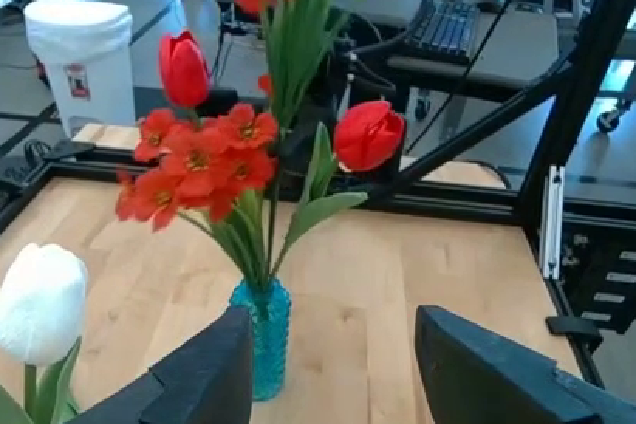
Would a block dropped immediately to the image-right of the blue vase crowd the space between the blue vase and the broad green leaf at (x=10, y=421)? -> no
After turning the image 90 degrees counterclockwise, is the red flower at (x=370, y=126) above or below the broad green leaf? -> above
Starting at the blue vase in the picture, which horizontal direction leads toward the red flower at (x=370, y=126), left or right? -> right
